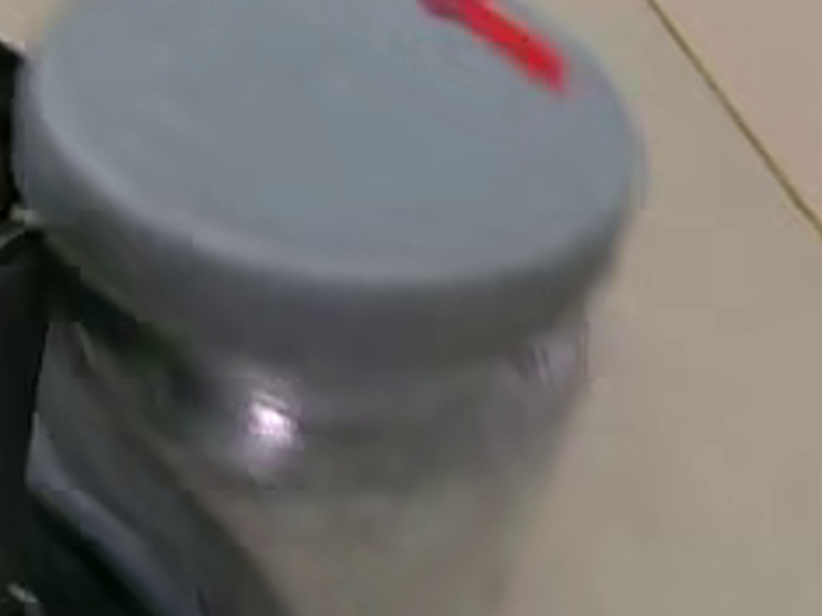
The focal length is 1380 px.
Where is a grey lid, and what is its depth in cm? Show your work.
Location: (313, 162)
Endpoints: (20, 129), (633, 184)
Apparent size = √((633 - 20)² + (184 - 129)²) = 615 px
Actual size ≈ 4.5 cm
Distance = focal length · actual size / apparent size = 1380 · 4.5 / 615 = 10.1 cm
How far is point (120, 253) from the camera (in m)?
0.093
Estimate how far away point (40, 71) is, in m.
0.102
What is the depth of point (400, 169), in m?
0.099
